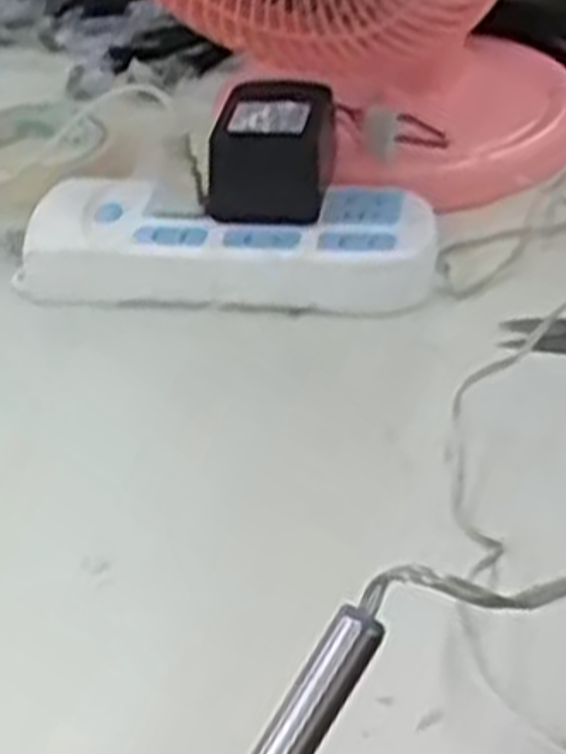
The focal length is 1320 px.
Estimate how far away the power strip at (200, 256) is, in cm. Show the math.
Opposite edges: (22, 240), (437, 253)
Real size ≈ 19.2 cm
Size in the image = √((437 - 22)² + (253 - 240)²) = 415 px
Depth = focal length · real size / size in the image = 1320 · 19.2 / 415 = 61.1 cm
